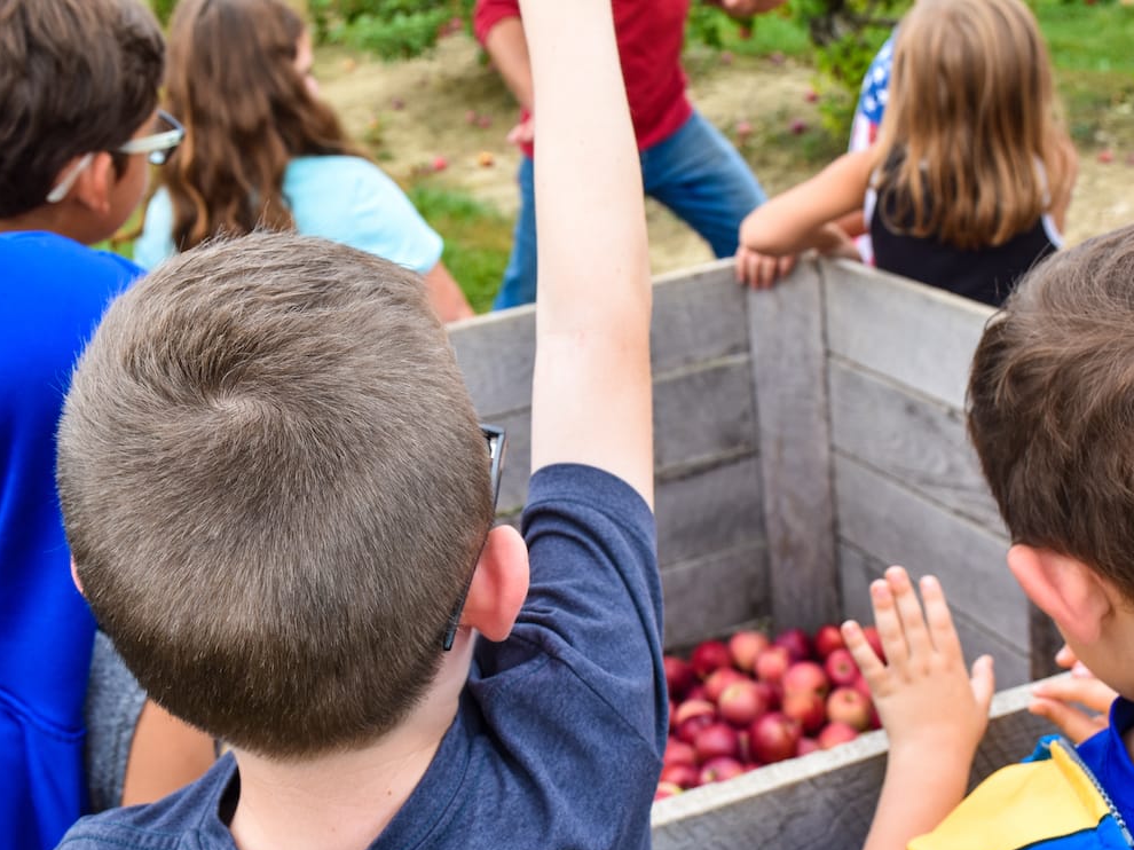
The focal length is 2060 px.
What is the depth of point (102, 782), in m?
0.998
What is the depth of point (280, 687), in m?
0.782
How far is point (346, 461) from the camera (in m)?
0.775
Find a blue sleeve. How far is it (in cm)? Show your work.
Pixel: (592, 593)
Edges: (565, 464), (642, 739)
Span in pixels = sqrt((642 - 565)^2 + (739 - 464)^2) = 286 px
Real span ≈ 12.0 cm
Depth = focal length * real span / span in pixels = 2060 * 12.0 / 286 = 86.4 cm
